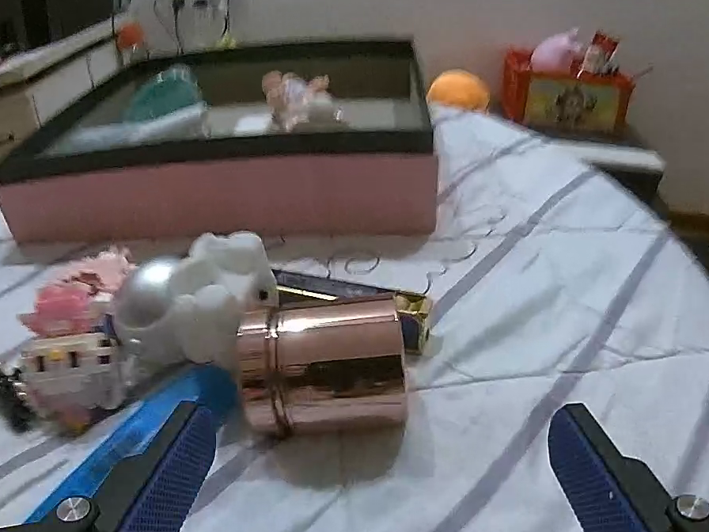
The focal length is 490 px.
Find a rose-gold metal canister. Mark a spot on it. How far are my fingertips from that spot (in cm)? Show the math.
Where the fingertips would meet: at (381, 415), depth ≈ 12.9 cm
Rose-gold metal canister: at (324, 365), depth ≈ 14.4 cm
Ahead = object depth - fingertip depth = 14.4 - 12.9 = 1.5 cm
Right of the fingertips ≈ -1.7 cm
Down from the fingertips ≈ -1.1 cm
Total distance = √(ahead² + right² + down²) = √(1.5² + (-1.7)² + (-1.1)²) = 2.5 cm
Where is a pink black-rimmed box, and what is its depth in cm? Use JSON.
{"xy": [78, 179], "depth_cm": 23.8}
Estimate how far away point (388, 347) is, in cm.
14.7
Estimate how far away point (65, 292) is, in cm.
16.7
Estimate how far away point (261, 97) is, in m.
0.426
